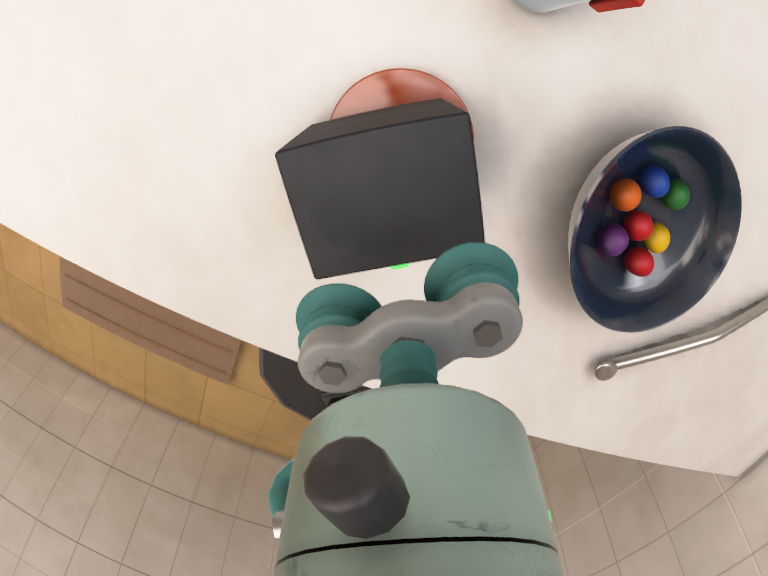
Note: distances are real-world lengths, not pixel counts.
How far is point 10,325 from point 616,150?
2496 mm

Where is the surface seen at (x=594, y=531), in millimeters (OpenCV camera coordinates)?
(684, 791, 953)

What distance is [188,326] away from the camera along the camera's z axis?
1.313 metres

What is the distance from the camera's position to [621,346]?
1.143ft

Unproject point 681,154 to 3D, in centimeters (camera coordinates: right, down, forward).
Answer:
(23.0, -10.3, 22.4)

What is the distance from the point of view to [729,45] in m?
0.183

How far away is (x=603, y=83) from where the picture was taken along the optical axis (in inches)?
8.64

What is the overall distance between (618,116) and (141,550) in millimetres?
1839

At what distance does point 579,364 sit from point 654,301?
109mm

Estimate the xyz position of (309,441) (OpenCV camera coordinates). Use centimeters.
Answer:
(-1.4, 2.8, 6.7)

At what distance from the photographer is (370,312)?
132 mm

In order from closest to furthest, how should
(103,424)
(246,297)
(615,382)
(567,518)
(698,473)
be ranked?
1. (246,297)
2. (615,382)
3. (698,473)
4. (567,518)
5. (103,424)

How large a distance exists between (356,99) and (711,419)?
2.206ft

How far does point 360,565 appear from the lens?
0.133ft

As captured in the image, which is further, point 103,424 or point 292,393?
point 103,424

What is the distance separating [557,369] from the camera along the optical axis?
1.192ft

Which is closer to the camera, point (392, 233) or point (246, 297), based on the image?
point (392, 233)

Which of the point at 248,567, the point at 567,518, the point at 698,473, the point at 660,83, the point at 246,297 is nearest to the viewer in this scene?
the point at 660,83

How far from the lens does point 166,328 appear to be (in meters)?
1.321

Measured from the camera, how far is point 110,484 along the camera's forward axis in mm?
1214

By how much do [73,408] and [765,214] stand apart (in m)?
2.269

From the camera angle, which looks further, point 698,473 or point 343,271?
point 698,473

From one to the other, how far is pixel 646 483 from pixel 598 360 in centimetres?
91.9
